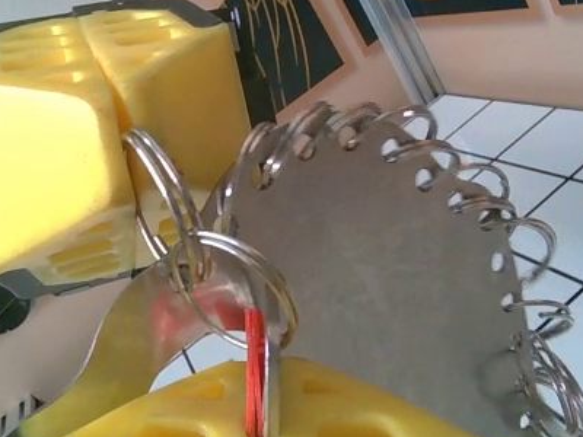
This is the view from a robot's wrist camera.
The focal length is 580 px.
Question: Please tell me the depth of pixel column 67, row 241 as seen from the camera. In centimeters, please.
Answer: approx. 8.3 cm

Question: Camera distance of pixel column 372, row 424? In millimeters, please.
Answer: approx. 73 mm

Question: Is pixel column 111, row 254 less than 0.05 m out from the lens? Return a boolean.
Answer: false

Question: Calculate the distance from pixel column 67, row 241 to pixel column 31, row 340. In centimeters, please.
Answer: approx. 75.9 cm

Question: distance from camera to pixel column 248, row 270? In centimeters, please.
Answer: approx. 8.2 cm

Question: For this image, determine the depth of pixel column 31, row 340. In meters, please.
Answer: approx. 0.755 m

